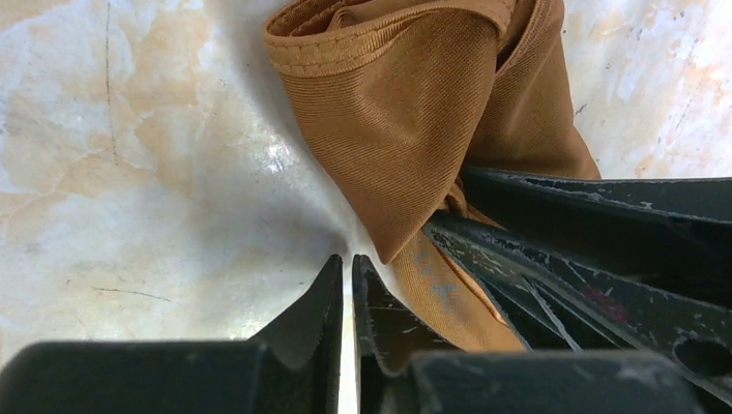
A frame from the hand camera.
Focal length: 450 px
**I'm checking: the surface at (x=653, y=126) further than 10 cm from the camera? Return a boolean.**
True

**What's the camera depth reading for the surface at (x=620, y=212)? Use centimeters.**
From where the picture was taken, the surface at (x=620, y=212) is about 12.0 cm away.

**Say the depth of the surface at (x=509, y=322). Use centimeters.**
The surface at (x=509, y=322) sits 14.0 cm from the camera.

**which one is more distant the surface at (x=160, y=174) or the surface at (x=722, y=129)**
Of the pair the surface at (x=160, y=174) and the surface at (x=722, y=129), the one farther out is the surface at (x=722, y=129).

**How far is the surface at (x=417, y=155) from where the picture was taken? Use centimeters.**
Measured from the camera, the surface at (x=417, y=155) is 11.7 cm away.

**Depth to the surface at (x=467, y=297), please. Use centimeters.**
From the viewpoint of this photo, the surface at (x=467, y=297) is 17.5 cm away.

**Give me the direct distance from the surface at (x=417, y=155) to the surface at (x=509, y=322). Use centimeters.**
The distance from the surface at (x=417, y=155) to the surface at (x=509, y=322) is 6.3 cm.

